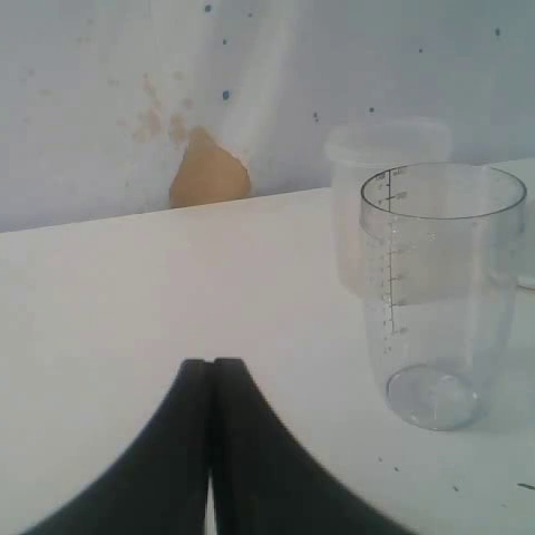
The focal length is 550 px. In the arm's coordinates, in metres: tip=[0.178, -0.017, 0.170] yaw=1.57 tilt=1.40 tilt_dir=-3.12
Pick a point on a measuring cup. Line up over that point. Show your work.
Measuring cup: at (439, 290)
Where the gripper would land: below the picture
Gap right in the picture ≈ 0.112 m
Gap up in the picture ≈ 0.149 m
Picture right, in the arm's axes = (cos(yaw), sin(yaw)) = (cos(1.57), sin(1.57)) = (0.001, 1.000)
Picture up, in the arm's axes = (-sin(yaw), cos(yaw)) = (-1.000, 0.001)
Move = gap right * picture right + gap up * picture up = 0.112 * (0.001, 1.000) + 0.149 * (-1.000, 0.001) = (-0.149, 0.112) m
Target = tip + move = (0.178, -0.017) + (-0.149, 0.112) = (0.029, 0.095) m
Length of the move = sqrt((-0.149)^2 + 0.112^2) = 0.186 m
Already lined up (within 0.02 m)? 0.186 >= 0.02, so no
